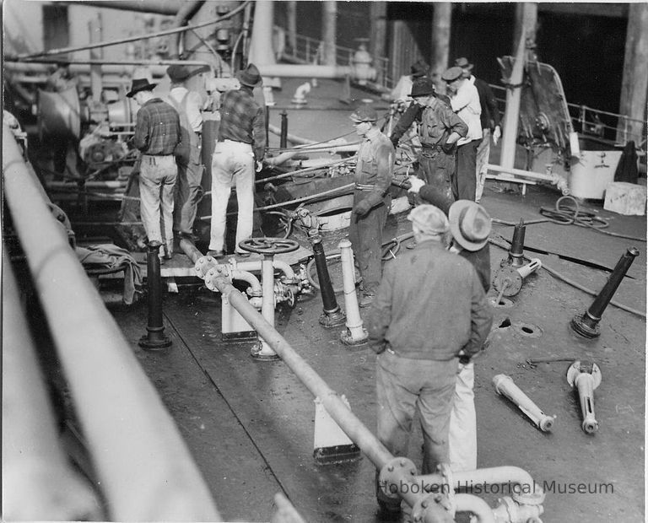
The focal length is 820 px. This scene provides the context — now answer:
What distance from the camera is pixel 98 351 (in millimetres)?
2861

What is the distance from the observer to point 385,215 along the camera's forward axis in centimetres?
871

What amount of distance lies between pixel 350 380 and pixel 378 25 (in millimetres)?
23512

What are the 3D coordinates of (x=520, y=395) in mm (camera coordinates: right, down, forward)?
(1572, 1072, 6547)

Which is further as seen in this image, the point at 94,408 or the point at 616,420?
the point at 616,420

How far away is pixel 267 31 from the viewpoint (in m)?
14.1

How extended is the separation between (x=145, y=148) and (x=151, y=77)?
1133cm

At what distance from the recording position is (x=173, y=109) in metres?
9.35

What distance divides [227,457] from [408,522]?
1488mm

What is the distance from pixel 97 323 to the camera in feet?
10.0

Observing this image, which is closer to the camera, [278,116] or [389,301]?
[389,301]

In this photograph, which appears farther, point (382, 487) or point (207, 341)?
point (207, 341)

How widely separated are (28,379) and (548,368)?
16.4 feet

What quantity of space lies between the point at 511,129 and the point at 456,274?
32.1ft

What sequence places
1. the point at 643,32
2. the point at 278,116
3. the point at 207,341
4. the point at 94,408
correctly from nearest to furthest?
the point at 94,408 < the point at 207,341 < the point at 643,32 < the point at 278,116

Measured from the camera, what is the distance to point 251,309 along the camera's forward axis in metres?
6.70

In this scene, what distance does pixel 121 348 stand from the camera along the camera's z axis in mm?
2889

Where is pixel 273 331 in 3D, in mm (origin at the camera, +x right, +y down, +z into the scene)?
(-379, 525, 6164)

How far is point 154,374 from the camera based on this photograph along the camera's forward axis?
7230 mm

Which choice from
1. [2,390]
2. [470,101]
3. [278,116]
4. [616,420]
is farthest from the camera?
[278,116]

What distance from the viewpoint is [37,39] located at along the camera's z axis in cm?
2950

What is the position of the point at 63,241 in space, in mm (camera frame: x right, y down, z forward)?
(-1424, -108, 4469)

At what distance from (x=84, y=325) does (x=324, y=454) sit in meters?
3.05
